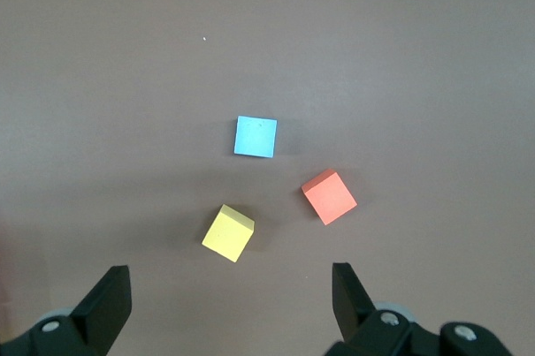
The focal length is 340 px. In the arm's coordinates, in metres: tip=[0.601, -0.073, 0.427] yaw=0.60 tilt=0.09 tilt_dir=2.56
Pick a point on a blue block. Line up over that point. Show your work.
Blue block: pixel (255, 140)
Where the gripper would land: (254, 172)
Gap right in the picture ≈ 0.002 m
Gap up in the picture ≈ 0.058 m
Picture right, in the arm's axes = (cos(yaw), sin(yaw)) = (cos(0.60), sin(0.60)) = (0.825, 0.565)
Picture up, in the arm's axes = (-sin(yaw), cos(yaw)) = (-0.565, 0.825)
Move = gap right × picture right + gap up × picture up = 0.002 × (0.825, 0.565) + 0.058 × (-0.565, 0.825) = (-0.031, 0.049) m
Target = tip + move = (0.601, -0.073) + (-0.031, 0.049) = (0.570, -0.024) m
Length of the move = √((-0.031)² + 0.049²) = 0.058 m
Lined up already (within 0.02 m)? 0.058 ≥ 0.02, so no
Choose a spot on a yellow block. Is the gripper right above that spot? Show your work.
Yellow block: pixel (231, 230)
Where the gripper would land: (254, 172)
Gap right in the picture ≈ -0.038 m
Gap up in the picture ≈ -0.083 m
Picture right, in the arm's axes = (cos(yaw), sin(yaw)) = (cos(0.60), sin(0.60)) = (0.825, 0.565)
Picture up, in the arm's axes = (-sin(yaw), cos(yaw)) = (-0.565, 0.825)
Move = gap right × picture right + gap up × picture up = -0.038 × (0.825, 0.565) + (-0.083) × (-0.565, 0.825) = (0.016, -0.090) m
Target = tip + move = (0.601, -0.073) + (0.016, -0.090) = (0.617, -0.163) m
Length of the move = √(0.016² + (-0.090)²) = 0.091 m
Lined up (within 0.02 m)? 0.091 ≥ 0.02, so no
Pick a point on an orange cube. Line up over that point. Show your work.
Orange cube: pixel (325, 192)
Where the gripper would land: (254, 172)
Gap right in the picture ≈ 0.113 m
Gap up in the picture ≈ -0.028 m
Picture right, in the arm's axes = (cos(yaw), sin(yaw)) = (cos(0.60), sin(0.60)) = (0.825, 0.565)
Picture up, in the arm's axes = (-sin(yaw), cos(yaw)) = (-0.565, 0.825)
Move = gap right × picture right + gap up × picture up = 0.113 × (0.825, 0.565) + (-0.028) × (-0.565, 0.825) = (0.109, 0.041) m
Target = tip + move = (0.601, -0.073) + (0.109, 0.041) = (0.710, -0.032) m
Length of the move = √(0.109² + 0.041²) = 0.116 m
Lined up already (within 0.02 m)? 0.116 ≥ 0.02, so no
